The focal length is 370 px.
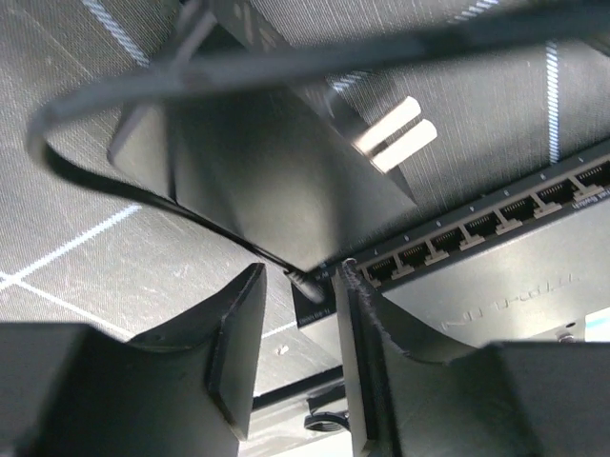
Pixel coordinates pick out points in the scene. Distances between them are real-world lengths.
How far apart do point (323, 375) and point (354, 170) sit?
20.2cm

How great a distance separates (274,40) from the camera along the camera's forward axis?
3.53 inches

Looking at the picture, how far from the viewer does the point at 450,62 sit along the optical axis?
0.110 m

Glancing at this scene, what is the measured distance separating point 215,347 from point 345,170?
0.053 metres

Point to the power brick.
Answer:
(257,170)

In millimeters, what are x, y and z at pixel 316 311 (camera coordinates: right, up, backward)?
(4, -36, -160)

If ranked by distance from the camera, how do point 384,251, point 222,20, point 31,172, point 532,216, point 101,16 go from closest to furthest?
point 222,20 < point 101,16 < point 31,172 < point 532,216 < point 384,251

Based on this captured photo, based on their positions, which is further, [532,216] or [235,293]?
[532,216]

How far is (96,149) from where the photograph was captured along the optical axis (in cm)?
11.3

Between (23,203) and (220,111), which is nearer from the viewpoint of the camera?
(220,111)

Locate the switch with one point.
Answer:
(496, 276)

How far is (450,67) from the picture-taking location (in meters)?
0.112

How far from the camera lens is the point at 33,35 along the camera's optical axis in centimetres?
9.0

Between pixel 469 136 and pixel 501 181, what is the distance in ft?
0.103

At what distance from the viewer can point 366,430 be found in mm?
75

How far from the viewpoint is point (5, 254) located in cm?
13.8

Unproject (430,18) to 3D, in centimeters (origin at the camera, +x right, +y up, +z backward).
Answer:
(3.4, 5.7, -10.1)

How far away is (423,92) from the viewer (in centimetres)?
11.7

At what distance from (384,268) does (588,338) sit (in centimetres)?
20.6
